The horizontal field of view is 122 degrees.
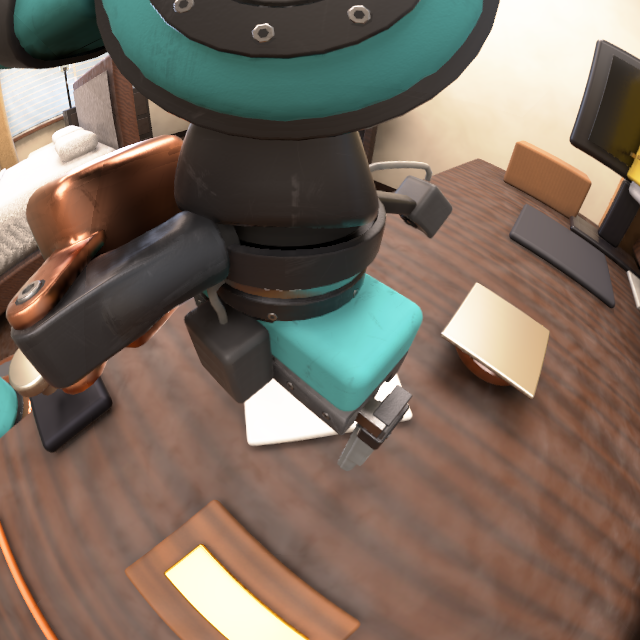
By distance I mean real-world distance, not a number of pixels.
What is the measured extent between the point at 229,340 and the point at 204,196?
0.175ft

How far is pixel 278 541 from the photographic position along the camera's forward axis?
17.2 cm

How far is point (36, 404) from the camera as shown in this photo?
0.190 metres

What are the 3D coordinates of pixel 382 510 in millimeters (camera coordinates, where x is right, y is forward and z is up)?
(47, 191, -144)

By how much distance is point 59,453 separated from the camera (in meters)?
0.182

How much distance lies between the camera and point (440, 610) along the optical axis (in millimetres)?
133

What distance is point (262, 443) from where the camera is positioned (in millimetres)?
217

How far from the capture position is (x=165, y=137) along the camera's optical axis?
88 millimetres

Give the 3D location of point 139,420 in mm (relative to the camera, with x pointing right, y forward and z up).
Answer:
(-159, 221, -88)

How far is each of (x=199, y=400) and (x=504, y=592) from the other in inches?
12.27

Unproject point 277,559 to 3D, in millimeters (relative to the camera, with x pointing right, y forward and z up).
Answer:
(-29, 156, -162)

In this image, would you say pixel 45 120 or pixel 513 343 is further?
pixel 45 120

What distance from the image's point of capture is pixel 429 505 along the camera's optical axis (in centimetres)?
19.3

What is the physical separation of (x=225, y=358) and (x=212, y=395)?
0.551 feet

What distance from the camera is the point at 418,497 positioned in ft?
0.651

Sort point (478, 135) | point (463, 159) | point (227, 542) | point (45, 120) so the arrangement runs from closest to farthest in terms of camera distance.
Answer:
point (227, 542)
point (478, 135)
point (463, 159)
point (45, 120)

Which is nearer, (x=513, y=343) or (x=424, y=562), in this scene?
(x=424, y=562)

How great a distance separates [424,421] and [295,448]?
0.114 m

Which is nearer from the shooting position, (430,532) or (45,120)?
(430,532)

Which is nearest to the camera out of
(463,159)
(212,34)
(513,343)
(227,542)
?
(212,34)

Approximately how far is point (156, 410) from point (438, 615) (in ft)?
0.938

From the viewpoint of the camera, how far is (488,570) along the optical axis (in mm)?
151

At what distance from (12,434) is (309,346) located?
345 millimetres
